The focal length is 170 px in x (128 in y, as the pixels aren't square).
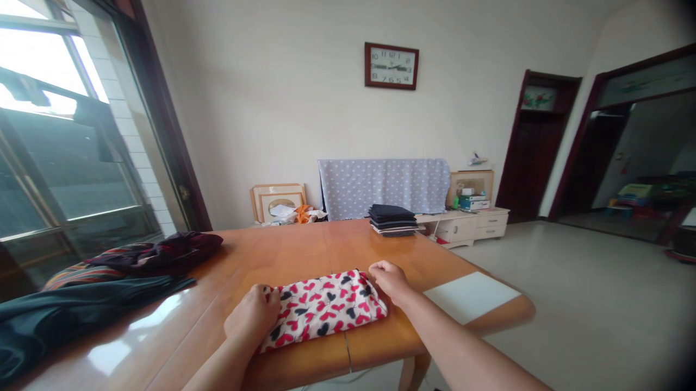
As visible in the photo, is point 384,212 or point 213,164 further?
point 213,164

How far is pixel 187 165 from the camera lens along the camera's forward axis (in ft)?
4.317

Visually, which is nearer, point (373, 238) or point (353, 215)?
point (373, 238)

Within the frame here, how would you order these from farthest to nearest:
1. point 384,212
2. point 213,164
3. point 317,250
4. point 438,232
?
point 438,232 > point 213,164 > point 384,212 > point 317,250

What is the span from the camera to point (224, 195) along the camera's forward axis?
1.720 meters

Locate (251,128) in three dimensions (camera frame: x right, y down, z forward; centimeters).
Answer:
(-91.0, -89.0, 161.5)

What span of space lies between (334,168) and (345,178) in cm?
15.5

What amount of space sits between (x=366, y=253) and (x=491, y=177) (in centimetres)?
260.4

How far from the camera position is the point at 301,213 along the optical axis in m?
1.542

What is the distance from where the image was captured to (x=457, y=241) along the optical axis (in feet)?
6.340

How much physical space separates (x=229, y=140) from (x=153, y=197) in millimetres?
873

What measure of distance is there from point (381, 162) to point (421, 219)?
90.5 centimetres

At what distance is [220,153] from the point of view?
64.78 inches

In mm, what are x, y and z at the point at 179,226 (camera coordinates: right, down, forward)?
(-1423, 289, 1457)

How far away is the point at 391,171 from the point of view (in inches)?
64.67

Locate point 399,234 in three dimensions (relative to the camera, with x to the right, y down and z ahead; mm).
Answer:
(232, 210, 805)

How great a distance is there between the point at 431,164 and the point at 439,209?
65.7cm

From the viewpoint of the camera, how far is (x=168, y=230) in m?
1.485

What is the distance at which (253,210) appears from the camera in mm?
1739

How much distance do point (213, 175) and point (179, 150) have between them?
17.55 inches

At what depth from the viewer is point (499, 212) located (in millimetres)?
2008

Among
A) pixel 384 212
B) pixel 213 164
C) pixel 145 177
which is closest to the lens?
pixel 384 212

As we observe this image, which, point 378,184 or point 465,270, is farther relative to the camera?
point 378,184
